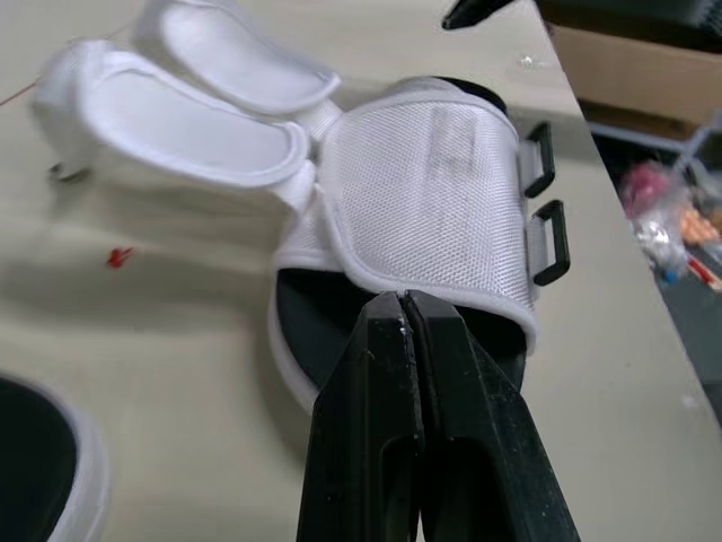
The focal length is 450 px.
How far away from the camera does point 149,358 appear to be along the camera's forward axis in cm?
16.9

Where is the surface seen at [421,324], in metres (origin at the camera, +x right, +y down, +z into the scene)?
(0.010, 0.008, 0.073)

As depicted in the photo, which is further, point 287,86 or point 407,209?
point 287,86

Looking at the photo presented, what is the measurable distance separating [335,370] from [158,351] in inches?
4.92

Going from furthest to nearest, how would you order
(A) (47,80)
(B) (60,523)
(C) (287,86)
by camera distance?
(C) (287,86) → (A) (47,80) → (B) (60,523)

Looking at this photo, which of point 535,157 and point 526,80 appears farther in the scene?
point 526,80

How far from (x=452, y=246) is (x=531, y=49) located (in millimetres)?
336

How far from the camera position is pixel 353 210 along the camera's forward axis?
0.165 metres

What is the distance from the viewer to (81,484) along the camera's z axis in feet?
0.430

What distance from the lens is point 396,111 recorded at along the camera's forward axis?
186mm

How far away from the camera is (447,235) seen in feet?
0.504

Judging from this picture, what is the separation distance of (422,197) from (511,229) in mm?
34

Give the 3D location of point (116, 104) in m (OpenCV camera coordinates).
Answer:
(-0.084, -0.058, 0.152)

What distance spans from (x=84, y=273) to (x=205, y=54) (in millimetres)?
108

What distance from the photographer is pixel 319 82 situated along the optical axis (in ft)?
0.670

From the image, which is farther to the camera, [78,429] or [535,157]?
[535,157]

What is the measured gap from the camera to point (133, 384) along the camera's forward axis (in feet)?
0.528

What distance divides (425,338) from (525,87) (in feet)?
1.106

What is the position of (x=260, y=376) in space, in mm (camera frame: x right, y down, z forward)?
(-38, 38, 166)

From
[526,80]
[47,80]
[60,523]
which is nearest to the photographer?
[60,523]

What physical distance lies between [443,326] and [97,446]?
0.131 m

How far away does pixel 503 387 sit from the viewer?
2.55 inches

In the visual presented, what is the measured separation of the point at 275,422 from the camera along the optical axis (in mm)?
154
